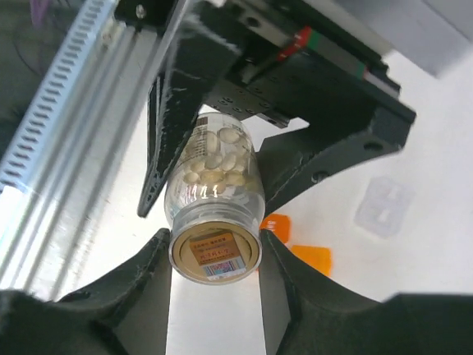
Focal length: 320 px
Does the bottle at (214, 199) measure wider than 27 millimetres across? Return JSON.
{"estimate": true}
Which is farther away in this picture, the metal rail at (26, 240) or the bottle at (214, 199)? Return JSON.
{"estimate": "metal rail"}
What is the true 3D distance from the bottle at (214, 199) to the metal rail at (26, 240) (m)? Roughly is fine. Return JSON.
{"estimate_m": 0.28}
